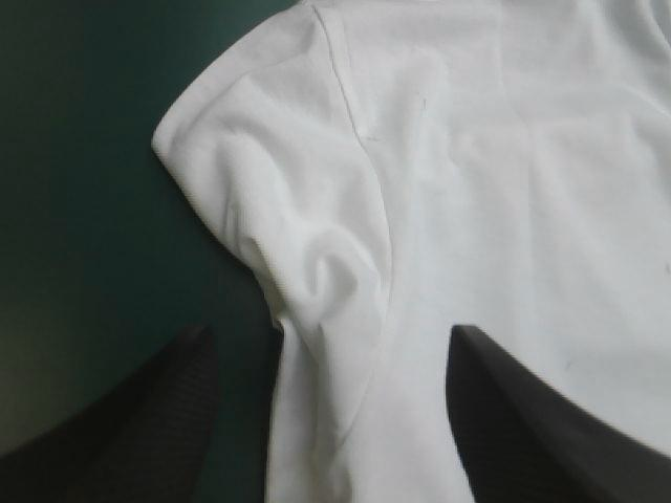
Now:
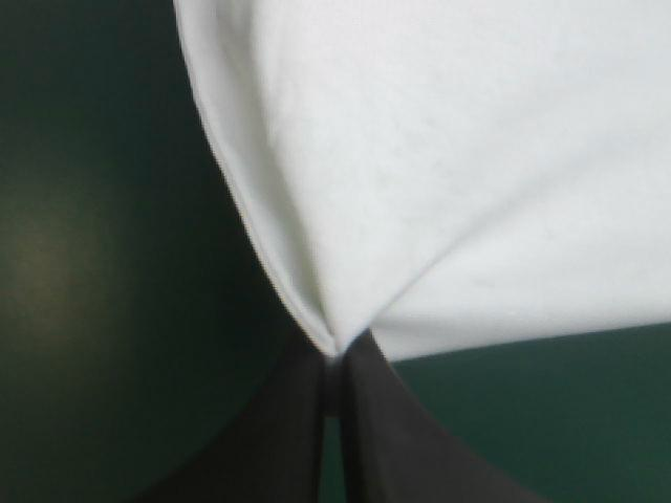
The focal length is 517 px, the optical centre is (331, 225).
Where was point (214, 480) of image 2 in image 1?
on the gripper
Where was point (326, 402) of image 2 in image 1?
on the gripper
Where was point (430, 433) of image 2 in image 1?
on the gripper
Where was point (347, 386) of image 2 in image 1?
on the gripper
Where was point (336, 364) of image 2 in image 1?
on the gripper
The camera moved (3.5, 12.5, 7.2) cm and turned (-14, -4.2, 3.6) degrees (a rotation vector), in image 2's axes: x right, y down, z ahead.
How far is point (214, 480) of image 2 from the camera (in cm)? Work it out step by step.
Match in image 1: it moves with the camera, so can't triangulate
Depth ≈ 6.2 cm
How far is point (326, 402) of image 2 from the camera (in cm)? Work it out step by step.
Match in image 1: it moves with the camera, so can't triangulate
Depth ≈ 10.5 cm
